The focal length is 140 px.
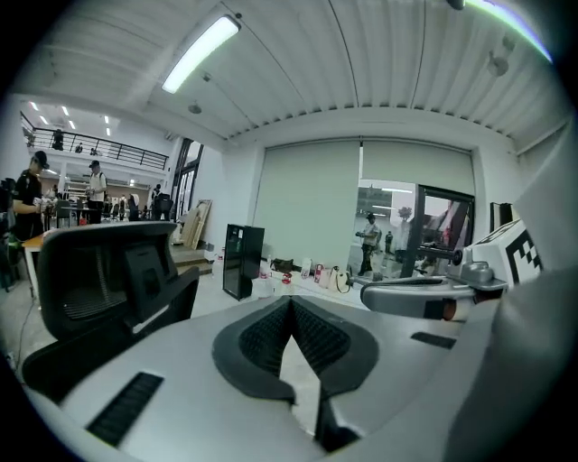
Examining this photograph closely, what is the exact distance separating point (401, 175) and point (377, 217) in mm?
714

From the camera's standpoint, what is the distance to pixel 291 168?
2.31 metres

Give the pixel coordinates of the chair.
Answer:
(102, 279)

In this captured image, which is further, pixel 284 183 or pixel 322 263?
pixel 284 183

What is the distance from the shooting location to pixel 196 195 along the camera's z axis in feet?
11.39

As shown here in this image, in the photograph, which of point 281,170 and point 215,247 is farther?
point 215,247

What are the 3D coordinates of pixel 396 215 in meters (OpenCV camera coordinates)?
(1.506, -0.221, 1.641)

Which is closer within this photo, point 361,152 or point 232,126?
point 361,152

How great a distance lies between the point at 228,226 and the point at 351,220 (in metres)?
1.80

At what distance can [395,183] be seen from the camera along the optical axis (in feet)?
5.31

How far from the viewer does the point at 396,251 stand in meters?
1.64

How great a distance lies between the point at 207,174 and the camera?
3212mm

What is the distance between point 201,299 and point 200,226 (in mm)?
1958

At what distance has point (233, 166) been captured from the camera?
2.71 metres

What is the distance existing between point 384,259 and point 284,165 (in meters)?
2.26

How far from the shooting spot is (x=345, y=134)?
5.946ft

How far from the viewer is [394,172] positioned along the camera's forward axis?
62.48 inches

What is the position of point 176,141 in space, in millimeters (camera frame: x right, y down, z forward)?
(-5622, -4483, 4914)
